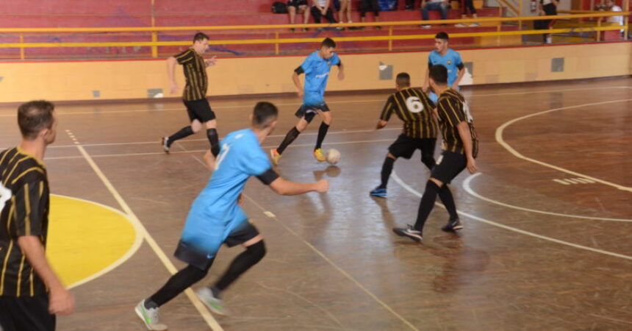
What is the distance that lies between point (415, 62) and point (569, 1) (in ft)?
42.9

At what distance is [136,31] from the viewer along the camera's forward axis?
74.1ft

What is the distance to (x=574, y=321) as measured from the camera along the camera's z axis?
260 inches

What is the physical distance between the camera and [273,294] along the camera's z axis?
7270 mm

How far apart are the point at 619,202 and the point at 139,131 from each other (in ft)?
32.7

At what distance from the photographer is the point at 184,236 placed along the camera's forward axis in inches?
247

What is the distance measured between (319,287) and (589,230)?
3.71 metres

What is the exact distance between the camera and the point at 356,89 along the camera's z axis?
23.7 m

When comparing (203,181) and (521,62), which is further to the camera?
(521,62)

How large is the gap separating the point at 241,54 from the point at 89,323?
57.3 ft

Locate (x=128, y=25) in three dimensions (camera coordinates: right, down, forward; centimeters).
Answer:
(-575, -428, 2439)

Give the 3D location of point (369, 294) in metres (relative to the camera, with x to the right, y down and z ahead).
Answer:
(0.49, 1.18, 7.29)

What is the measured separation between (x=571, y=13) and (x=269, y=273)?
1045 inches

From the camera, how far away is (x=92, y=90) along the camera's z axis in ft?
70.3

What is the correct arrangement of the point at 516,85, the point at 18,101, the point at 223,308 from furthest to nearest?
1. the point at 516,85
2. the point at 18,101
3. the point at 223,308

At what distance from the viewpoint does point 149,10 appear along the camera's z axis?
1004 inches

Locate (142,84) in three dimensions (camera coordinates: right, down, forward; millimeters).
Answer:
(-4722, -2216, 21750)

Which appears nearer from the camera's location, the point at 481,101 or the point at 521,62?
the point at 481,101

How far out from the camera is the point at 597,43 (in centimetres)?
2617

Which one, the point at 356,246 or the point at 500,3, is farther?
the point at 500,3

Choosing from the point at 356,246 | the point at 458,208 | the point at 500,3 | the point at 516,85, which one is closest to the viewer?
the point at 356,246

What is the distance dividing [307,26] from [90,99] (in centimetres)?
632

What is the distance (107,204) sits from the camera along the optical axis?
10625 mm
